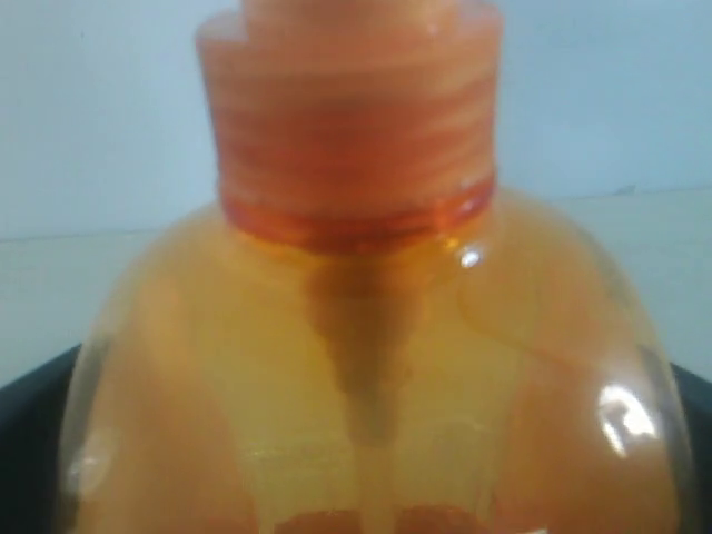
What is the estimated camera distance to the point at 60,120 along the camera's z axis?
1.622 ft

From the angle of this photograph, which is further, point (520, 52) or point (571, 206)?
point (571, 206)

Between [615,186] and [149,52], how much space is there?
0.439m

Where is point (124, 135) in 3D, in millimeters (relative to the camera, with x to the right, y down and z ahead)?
(-209, -98, 502)

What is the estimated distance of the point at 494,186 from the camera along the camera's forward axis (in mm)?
536

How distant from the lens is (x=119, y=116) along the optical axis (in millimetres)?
493

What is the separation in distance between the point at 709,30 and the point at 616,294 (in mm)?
229

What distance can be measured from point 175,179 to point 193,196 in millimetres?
23

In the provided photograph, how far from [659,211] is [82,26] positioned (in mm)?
528

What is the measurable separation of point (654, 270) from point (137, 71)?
1.487 feet

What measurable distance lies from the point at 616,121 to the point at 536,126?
6.9 cm

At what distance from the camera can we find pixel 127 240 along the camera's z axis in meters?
0.534

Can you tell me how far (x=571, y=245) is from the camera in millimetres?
471

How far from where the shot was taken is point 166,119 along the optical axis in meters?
0.494

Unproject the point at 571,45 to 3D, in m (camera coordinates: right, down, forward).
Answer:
(0.178, -0.161, 0.452)

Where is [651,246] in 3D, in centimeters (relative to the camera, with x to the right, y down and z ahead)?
(24.8, 0.3, 46.0)

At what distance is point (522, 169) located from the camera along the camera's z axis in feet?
1.704

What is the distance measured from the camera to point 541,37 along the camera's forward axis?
0.449 metres

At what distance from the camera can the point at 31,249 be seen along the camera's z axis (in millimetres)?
528
